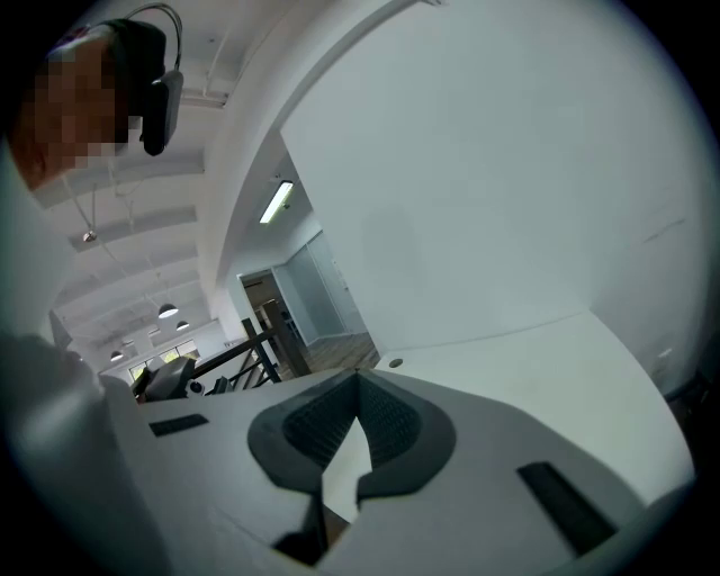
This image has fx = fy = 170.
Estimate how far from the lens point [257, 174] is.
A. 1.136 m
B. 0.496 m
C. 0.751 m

A.

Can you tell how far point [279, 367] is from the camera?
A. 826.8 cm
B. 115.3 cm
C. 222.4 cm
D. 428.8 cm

D.

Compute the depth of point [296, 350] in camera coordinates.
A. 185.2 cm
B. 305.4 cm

A.

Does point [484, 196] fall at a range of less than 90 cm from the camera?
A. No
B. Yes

B.

